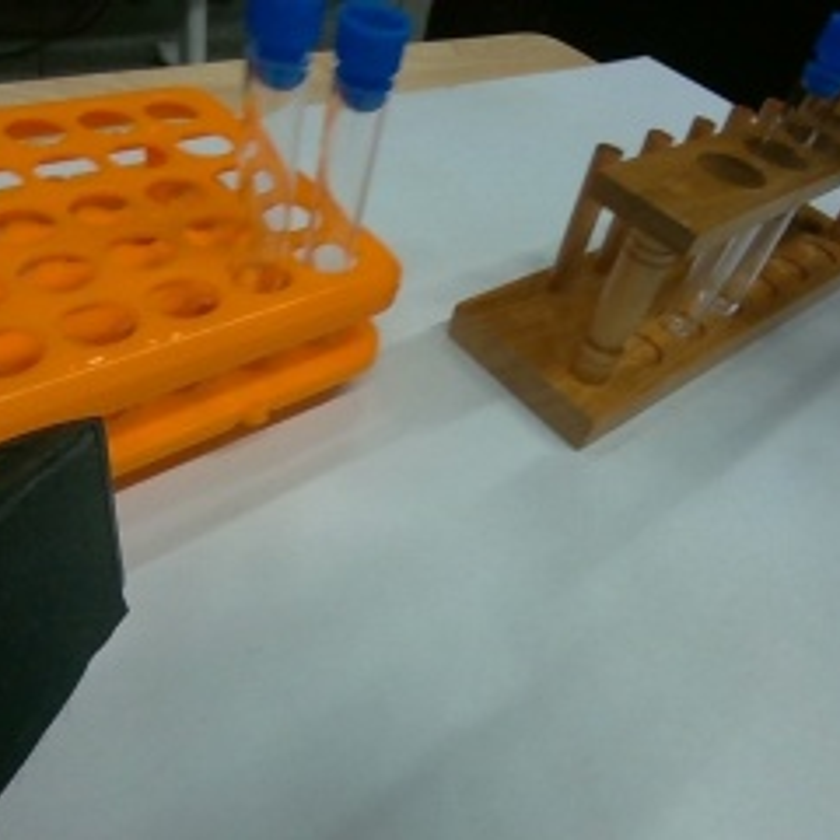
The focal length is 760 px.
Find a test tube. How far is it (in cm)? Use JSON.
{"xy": [369, 43], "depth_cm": 16.6}
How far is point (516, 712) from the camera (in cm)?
18.7
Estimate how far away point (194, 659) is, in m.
0.180
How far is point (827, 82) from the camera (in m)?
0.229
